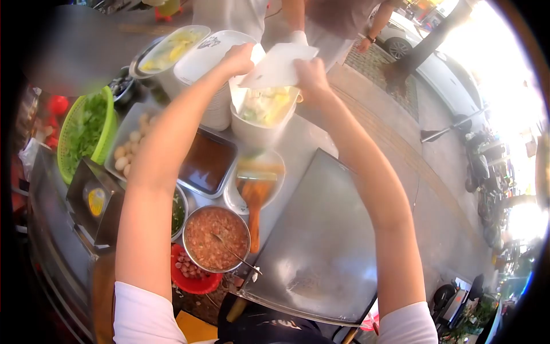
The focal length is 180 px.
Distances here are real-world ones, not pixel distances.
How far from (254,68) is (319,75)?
0.151 metres

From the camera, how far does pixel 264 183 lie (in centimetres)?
52.8

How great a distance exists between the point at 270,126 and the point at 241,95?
0.358 ft

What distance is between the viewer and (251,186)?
517mm

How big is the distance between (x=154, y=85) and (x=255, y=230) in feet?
2.239

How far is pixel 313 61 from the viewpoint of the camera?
0.873 feet

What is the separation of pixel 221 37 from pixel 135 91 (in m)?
0.475

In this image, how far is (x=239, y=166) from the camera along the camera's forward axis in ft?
1.698

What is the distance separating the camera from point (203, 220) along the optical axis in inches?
16.29

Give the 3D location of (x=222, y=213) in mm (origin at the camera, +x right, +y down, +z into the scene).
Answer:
(-148, 95, 427)

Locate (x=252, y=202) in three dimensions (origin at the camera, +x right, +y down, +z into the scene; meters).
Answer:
(-0.079, 0.076, 0.502)

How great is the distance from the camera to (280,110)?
42.0 centimetres

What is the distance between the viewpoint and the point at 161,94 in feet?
1.815

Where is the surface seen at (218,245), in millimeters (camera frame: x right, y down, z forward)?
(-159, 179, 413)

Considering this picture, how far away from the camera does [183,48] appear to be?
33.9 centimetres

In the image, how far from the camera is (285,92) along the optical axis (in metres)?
0.433
